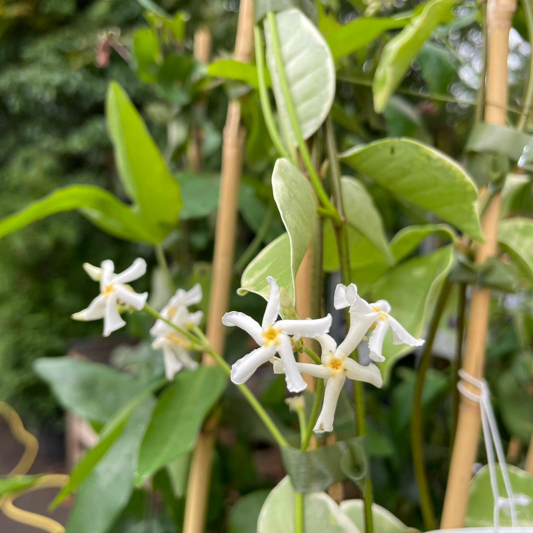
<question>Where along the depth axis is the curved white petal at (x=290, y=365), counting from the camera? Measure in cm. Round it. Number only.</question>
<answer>12</answer>
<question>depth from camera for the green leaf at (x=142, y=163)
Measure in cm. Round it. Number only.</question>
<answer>22</answer>
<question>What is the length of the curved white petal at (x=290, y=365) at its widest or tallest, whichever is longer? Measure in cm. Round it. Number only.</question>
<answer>1</answer>
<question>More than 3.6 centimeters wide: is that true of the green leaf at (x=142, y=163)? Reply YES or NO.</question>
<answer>NO</answer>
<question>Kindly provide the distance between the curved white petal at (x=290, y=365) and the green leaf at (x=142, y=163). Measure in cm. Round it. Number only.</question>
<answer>12</answer>
